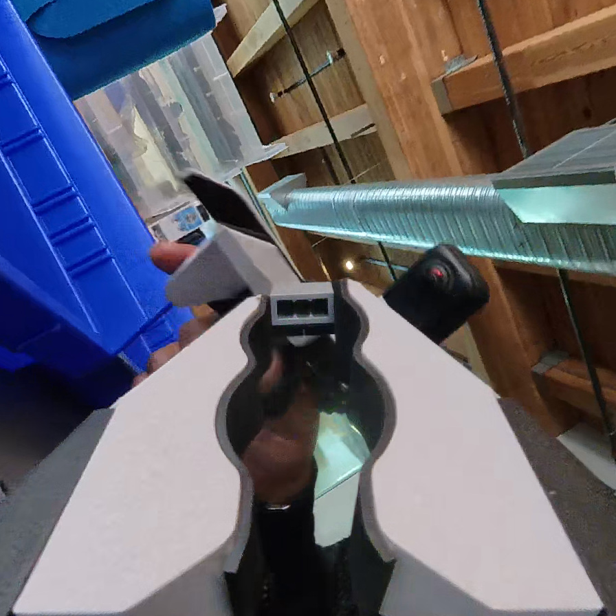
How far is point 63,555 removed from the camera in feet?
0.22

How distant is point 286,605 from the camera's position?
33.5 cm

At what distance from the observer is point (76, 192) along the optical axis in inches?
13.11

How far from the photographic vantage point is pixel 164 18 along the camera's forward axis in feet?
1.73

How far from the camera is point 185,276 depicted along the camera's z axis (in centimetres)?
26.3

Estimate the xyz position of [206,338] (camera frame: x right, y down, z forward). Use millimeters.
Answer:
(-21, 7, 113)

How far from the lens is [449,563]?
66 millimetres

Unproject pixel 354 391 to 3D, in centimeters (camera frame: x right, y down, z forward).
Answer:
(0.9, 1.7, 10.8)

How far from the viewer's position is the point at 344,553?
42.9 cm

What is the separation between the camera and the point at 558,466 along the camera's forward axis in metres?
0.08

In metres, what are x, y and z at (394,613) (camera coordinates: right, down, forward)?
(0.011, 0.041, 0.069)

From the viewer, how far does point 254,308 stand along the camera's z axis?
4.90 inches
